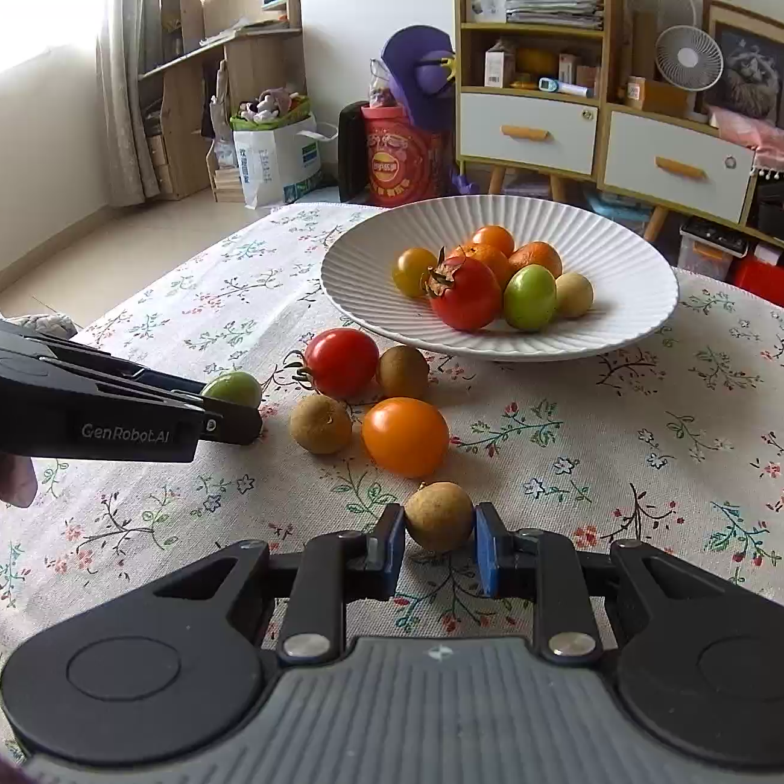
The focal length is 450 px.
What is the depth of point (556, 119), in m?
0.900
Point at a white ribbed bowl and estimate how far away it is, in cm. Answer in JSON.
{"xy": [623, 272], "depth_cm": 25.9}
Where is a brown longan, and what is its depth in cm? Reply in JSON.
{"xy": [439, 516], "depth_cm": 13.4}
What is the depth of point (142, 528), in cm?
16.8
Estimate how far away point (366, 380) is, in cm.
21.7
